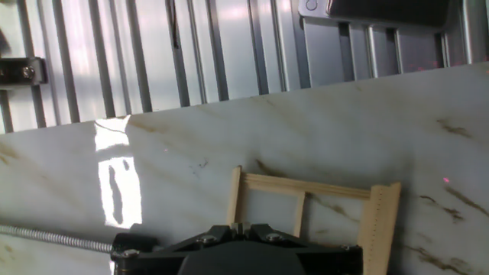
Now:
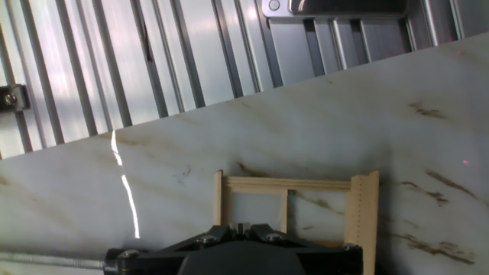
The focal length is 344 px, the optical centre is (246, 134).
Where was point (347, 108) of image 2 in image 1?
[373, 116]
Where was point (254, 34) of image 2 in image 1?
[286, 32]
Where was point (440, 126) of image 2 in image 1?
[464, 144]
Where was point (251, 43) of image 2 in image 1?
[283, 41]
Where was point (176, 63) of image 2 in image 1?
[204, 53]
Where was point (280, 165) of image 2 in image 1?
[299, 167]
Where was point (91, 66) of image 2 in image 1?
[115, 46]
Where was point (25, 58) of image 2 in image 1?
[47, 31]
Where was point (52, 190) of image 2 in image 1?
[62, 169]
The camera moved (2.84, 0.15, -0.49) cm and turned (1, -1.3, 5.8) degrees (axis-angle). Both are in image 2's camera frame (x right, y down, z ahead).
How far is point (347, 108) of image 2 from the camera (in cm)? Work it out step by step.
Same point in image 1: (373, 116)
Lens distortion: small
Corrected for the turn = (373, 116) rotated by (-1, 1.3, -5.8) degrees = (380, 109)
Parallax in x = 380 - 347 = 33 px
Pixels from centre = 380 - 246 = 134 px
Depth = (focal length * move right - pixels from centre * move ahead) / parallax = (344 * 2.84 - 134 * (-0.49)) / 33 = (976.96 - (-65.66)) / 33 = 1042.62 / 33 = 31.6 cm
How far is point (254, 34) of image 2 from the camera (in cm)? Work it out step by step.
Same point in image 1: (286, 32)
Lens distortion: small
Corrected for the turn = (286, 32) rotated by (-1, 1.3, -5.8) degrees = (283, 34)
Parallax in x = 283 - 254 = 29 px
Pixels from centre = 283 - 246 = 37 px
Depth = (focal length * move right - pixels from centre * move ahead) / parallax = (344 * 2.84 - 37 * (-0.49)) / 29 = (976.96 - (-18.13)) / 29 = 995.09 / 29 = 34.3 cm
